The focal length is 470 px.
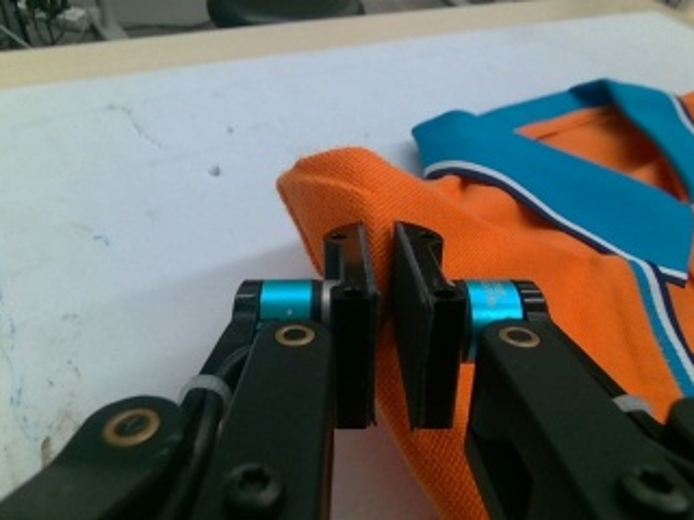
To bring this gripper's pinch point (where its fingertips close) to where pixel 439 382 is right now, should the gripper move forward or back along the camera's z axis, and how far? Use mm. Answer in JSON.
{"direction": "back", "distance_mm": 26}

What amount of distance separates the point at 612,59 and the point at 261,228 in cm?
34.9

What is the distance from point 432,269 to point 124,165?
0.546 feet

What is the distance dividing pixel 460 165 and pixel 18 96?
216mm

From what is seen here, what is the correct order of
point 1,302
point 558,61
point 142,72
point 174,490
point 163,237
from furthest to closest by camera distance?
point 558,61 → point 142,72 → point 163,237 → point 1,302 → point 174,490

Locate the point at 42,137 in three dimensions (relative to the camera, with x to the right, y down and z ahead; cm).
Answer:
(-13.7, -5.5, 20.7)

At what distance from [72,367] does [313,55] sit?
23.6 cm

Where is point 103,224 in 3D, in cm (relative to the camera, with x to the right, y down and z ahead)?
(-9.6, -1.4, 18.2)

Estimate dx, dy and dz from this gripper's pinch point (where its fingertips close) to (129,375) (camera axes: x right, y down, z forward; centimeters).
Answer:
(-7.5, 2.9, 3.1)

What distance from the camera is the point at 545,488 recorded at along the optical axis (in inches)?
2.20

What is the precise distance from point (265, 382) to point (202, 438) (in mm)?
11

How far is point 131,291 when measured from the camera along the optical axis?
0.540 feet

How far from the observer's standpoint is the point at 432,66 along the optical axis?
32.0 centimetres

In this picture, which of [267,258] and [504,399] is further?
[267,258]

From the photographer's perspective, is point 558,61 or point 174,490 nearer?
point 174,490

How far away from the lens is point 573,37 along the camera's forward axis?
1.313ft

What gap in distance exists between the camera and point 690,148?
0.841ft

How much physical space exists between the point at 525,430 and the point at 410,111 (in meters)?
0.243

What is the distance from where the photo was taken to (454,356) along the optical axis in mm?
86

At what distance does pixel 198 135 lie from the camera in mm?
228

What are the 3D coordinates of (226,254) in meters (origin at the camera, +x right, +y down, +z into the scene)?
(-0.047, -0.002, 0.183)

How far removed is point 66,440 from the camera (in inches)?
5.10

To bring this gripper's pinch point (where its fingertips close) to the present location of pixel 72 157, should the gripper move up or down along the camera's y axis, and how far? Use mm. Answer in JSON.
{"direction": "up", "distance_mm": 53}

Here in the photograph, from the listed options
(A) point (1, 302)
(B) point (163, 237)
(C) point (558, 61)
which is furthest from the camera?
(C) point (558, 61)

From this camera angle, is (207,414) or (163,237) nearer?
(207,414)

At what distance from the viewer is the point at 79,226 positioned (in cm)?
17.9

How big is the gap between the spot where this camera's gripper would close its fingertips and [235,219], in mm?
101
